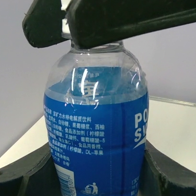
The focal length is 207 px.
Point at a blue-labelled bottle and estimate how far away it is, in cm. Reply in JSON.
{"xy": [97, 139], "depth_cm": 8.1}
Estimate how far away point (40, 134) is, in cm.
87.2
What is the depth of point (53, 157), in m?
0.098
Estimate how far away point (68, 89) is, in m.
0.081
